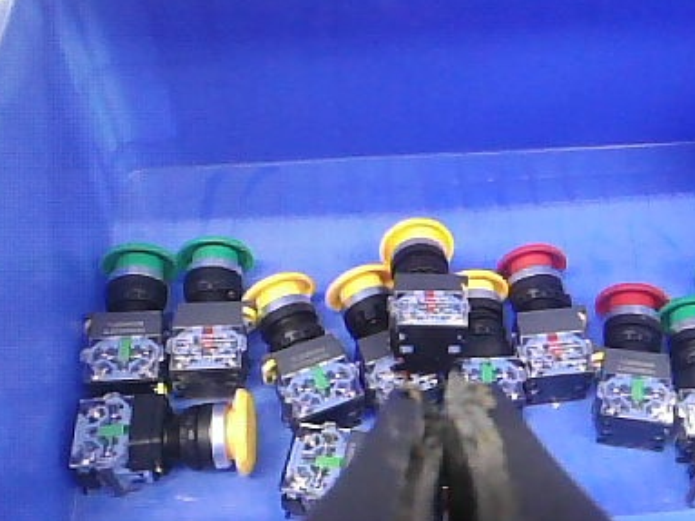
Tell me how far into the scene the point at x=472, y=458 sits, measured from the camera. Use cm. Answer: 10.0 cm
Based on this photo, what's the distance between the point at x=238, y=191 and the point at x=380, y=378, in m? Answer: 0.166 m
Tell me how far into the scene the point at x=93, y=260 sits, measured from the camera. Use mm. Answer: 472 mm
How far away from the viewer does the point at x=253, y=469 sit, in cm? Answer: 41.9 cm
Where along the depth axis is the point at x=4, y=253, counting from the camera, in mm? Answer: 357 mm
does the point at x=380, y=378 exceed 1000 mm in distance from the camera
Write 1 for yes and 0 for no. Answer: 0
